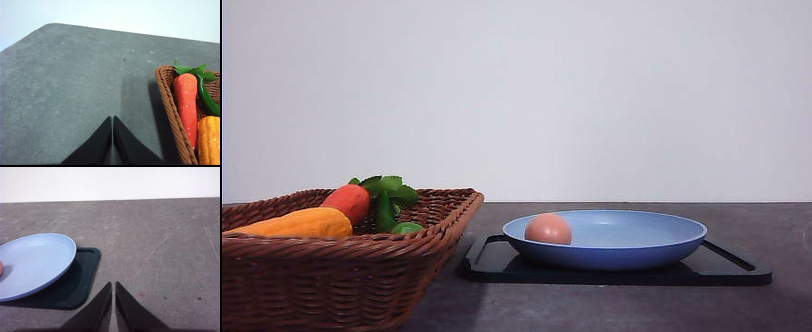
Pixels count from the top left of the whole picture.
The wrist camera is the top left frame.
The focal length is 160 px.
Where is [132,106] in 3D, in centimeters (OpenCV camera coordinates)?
(3.6, 4.9, 31.2)

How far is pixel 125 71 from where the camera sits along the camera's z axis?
0.427 m

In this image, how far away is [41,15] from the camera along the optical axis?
2.305 feet

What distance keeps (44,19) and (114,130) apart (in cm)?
75.6

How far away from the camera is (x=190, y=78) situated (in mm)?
287

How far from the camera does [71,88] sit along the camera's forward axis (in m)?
0.338

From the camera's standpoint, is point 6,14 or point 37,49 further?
point 6,14

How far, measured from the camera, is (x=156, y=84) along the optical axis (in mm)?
387

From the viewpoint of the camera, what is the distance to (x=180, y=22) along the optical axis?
688 mm

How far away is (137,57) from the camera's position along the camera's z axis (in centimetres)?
50.9

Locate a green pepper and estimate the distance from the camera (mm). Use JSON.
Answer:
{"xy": [207, 99], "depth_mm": 293}

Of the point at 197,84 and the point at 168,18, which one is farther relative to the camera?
the point at 168,18

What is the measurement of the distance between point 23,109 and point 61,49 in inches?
10.26

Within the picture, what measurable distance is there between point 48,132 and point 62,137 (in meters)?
0.024

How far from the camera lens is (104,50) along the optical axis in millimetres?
525

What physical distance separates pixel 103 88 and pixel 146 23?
1.553 ft

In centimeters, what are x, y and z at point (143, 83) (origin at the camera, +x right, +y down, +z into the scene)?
(7.2, 0.2, 38.8)

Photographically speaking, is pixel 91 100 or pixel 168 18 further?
pixel 168 18
